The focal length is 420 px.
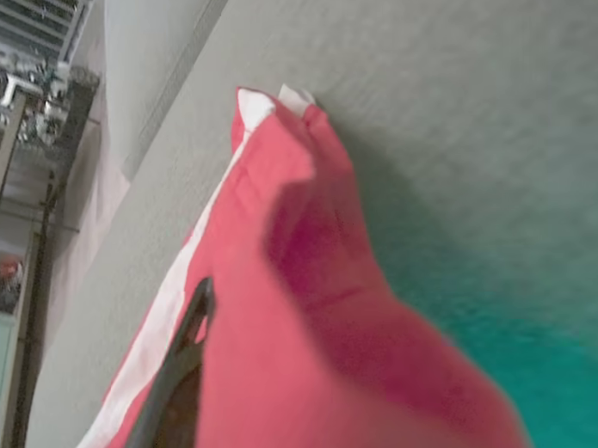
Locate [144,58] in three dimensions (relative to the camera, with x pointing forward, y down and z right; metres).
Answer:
(0.496, -0.200, -0.184)

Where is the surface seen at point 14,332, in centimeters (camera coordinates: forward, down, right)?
(198.5, 56.9, -149.1)

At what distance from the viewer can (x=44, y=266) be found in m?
2.615

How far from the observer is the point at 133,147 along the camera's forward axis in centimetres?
52.2

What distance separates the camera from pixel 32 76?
8.388ft

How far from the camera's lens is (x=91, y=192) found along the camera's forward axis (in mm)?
2104

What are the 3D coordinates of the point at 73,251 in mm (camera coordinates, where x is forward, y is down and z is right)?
(2087, 142, -1190)

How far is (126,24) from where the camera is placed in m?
0.577

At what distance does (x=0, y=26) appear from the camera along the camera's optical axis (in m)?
3.328

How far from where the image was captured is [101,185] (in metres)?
1.965

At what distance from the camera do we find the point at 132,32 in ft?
1.763

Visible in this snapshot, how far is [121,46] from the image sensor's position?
0.574 metres
